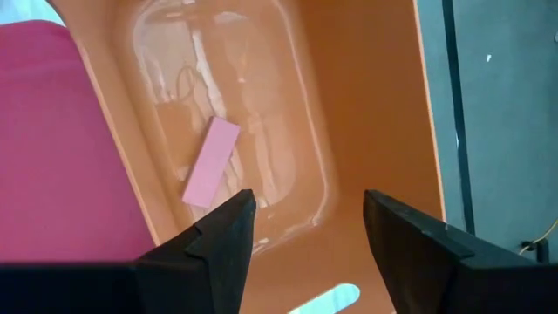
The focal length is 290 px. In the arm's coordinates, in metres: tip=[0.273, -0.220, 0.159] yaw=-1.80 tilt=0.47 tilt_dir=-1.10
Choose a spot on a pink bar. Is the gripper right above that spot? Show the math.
Pink bar: at (211, 163)
Spot straight below the gripper: (226, 168)
Gap right in the picture ≈ -0.015 m
Gap up in the picture ≈ 0.007 m
Picture right, in the arm's axes = (cos(yaw), sin(yaw)) = (cos(-1.80), sin(-1.80)) = (-0.227, -0.974)
Picture up, in the arm's axes = (-sin(yaw), cos(yaw)) = (0.974, -0.227)
Move = gap right · picture right + gap up · picture up = -0.015 · (-0.227, -0.974) + 0.007 · (0.974, -0.227) = (0.010, 0.013) m
Goal = tip + move = (0.273, -0.220) + (0.010, 0.013) = (0.283, -0.207) m
Distance to move = √(0.010² + 0.013²) = 0.016 m
Lined up (within 0.02 m)? 0.016 < 0.02, so yes
